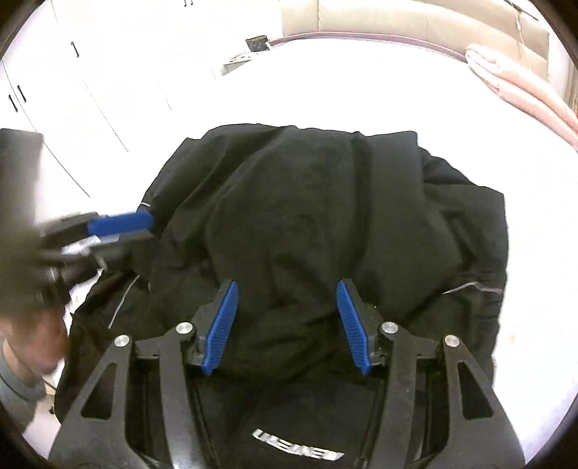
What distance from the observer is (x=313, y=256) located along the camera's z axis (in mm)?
144

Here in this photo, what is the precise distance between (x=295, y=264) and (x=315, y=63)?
101.6 centimetres

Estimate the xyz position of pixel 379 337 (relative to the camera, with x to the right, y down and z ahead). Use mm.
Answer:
(35, 39, 69)

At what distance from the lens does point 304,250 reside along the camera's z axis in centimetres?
14.7

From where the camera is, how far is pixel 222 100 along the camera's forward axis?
613 millimetres

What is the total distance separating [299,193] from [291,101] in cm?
48.2

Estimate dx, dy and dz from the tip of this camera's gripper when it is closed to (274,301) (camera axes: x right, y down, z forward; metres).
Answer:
(-0.008, 0.010, 0.013)

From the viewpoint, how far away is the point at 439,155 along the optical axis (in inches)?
12.97

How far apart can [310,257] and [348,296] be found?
5.0 centimetres

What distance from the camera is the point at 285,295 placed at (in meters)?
0.141

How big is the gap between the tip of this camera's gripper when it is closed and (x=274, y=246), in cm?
3.6

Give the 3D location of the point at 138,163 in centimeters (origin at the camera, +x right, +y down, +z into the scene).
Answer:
(-40.8, -19.0, 48.6)

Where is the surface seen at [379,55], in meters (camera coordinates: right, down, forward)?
(0.555, -1.041, 0.876)

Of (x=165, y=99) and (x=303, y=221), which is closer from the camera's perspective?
(x=303, y=221)

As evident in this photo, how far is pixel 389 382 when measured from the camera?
46mm

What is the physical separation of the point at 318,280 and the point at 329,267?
0.012 metres

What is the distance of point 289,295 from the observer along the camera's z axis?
140mm

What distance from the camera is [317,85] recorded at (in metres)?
0.581

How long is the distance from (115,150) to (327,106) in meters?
1.139

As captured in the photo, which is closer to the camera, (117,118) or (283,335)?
(283,335)

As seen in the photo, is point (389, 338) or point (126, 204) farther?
point (126, 204)

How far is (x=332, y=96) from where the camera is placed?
51.2 cm

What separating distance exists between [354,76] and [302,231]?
771 mm

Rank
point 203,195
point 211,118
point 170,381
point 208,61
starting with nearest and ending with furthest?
1. point 170,381
2. point 203,195
3. point 211,118
4. point 208,61

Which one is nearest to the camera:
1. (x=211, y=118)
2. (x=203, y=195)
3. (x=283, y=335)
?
(x=283, y=335)

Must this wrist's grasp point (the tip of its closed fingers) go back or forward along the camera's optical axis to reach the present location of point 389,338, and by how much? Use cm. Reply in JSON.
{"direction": "back", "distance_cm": 6.4}

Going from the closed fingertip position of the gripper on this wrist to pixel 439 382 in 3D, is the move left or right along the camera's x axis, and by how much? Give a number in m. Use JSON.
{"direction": "right", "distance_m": 0.051}
